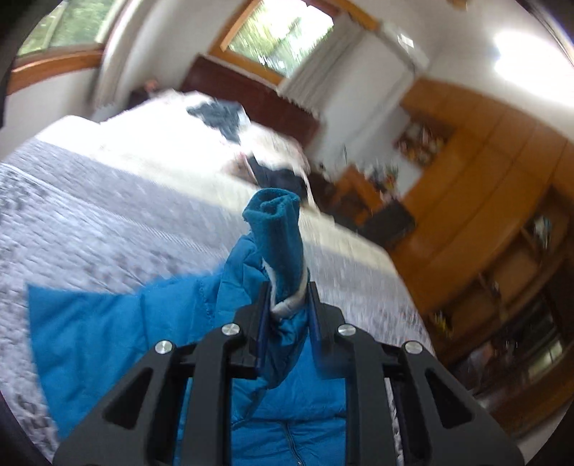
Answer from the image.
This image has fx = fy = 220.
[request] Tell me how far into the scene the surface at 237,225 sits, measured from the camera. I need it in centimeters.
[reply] 54.2 cm.
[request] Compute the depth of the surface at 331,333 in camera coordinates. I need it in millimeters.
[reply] 80 mm.
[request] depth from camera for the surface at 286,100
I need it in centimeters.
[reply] 236.9 cm.
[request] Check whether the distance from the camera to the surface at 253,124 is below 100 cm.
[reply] No.
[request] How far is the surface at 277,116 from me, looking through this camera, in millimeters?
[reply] 2490 mm.
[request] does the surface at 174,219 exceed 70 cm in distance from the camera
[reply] No.
